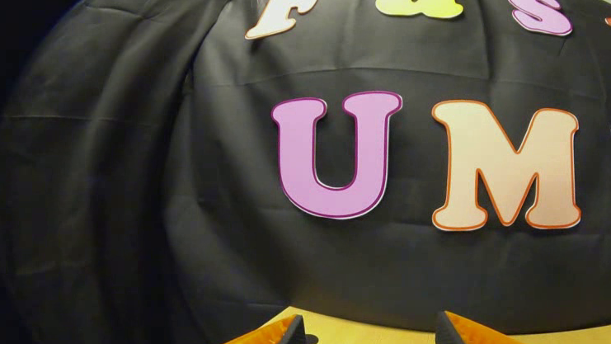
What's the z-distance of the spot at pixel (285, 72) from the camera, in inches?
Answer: About 25.6 inches.
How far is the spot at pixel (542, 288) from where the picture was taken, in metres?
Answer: Around 0.326 metres.
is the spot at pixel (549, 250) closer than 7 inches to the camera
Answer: No
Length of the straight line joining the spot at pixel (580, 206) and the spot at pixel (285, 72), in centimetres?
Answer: approx 76.9 centimetres
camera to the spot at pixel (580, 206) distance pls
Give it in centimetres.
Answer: 29.5 centimetres or so.
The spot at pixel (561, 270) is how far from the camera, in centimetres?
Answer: Estimated at 30.6 centimetres.
